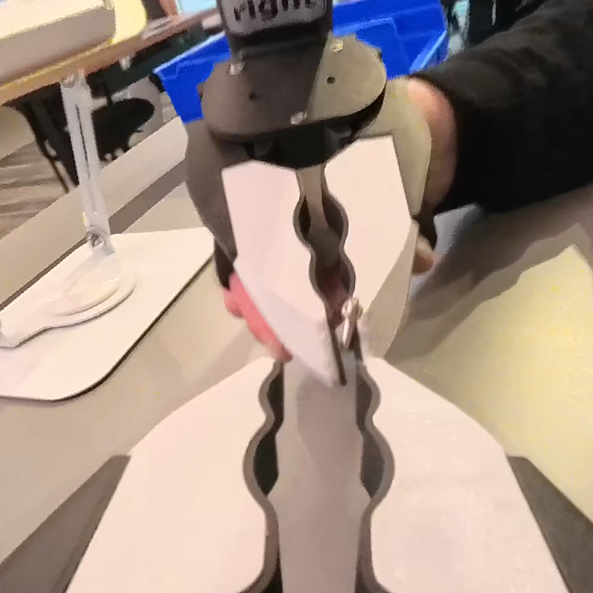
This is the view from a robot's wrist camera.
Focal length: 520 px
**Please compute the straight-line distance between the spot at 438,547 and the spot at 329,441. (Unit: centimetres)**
17.8 centimetres

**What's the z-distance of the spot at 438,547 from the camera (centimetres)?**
6.9 centimetres

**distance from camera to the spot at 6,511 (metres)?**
0.258 metres

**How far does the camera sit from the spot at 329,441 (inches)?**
9.6 inches

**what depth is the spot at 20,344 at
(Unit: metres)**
0.404 metres

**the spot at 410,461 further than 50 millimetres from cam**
yep

